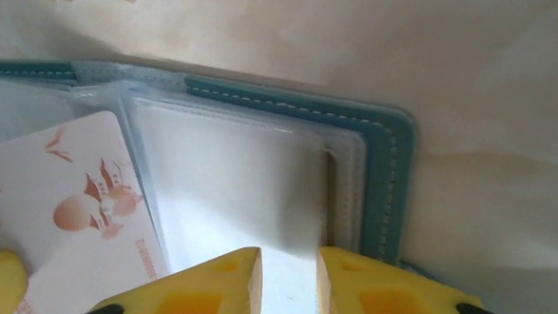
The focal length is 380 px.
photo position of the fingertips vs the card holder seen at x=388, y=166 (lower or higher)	lower
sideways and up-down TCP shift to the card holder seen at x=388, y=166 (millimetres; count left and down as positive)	[-21, -29]
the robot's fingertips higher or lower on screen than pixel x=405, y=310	higher
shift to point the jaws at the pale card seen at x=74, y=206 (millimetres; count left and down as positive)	[62, -5]
